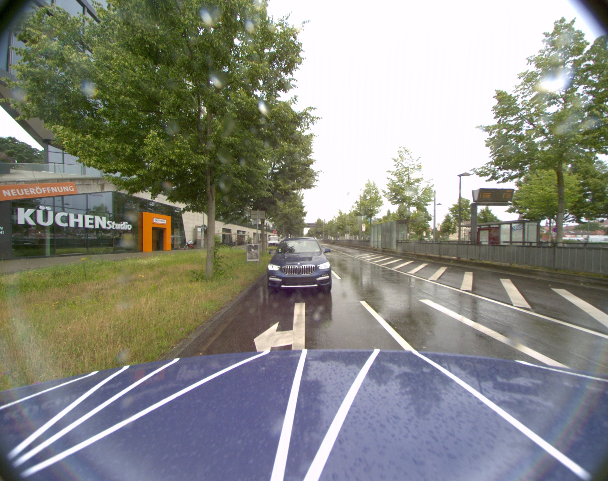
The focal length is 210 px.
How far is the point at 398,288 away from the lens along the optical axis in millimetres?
7136

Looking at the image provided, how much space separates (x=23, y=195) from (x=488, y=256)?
25066 mm

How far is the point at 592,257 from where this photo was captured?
600 cm

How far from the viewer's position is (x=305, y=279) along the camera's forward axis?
5686 mm

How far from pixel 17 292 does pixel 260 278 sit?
635cm

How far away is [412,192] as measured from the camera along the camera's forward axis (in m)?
15.9

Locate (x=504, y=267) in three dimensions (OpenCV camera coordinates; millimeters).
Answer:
(8128, 1016, 8693)

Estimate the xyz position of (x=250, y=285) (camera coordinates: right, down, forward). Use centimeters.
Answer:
(-181, 143, 713)

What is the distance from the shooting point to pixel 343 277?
31.3 ft

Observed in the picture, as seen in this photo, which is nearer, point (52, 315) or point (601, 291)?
point (52, 315)

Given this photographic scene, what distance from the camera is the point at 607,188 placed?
22915 millimetres

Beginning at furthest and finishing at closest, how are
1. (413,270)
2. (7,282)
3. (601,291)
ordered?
(413,270) > (7,282) > (601,291)

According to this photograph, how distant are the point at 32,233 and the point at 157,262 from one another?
2400 cm

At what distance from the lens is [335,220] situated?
57324 millimetres

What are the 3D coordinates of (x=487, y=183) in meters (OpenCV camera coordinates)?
(7.62, -2.50, 8.93)

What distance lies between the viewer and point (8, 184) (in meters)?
11.9

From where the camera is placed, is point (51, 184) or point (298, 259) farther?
point (51, 184)

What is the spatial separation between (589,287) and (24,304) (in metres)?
14.0

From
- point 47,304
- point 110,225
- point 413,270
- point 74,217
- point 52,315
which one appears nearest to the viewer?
point 52,315

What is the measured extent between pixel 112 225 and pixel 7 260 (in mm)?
6515

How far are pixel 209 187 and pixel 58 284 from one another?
5109 mm

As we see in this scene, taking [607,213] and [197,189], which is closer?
[197,189]

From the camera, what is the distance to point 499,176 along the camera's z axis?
342 inches
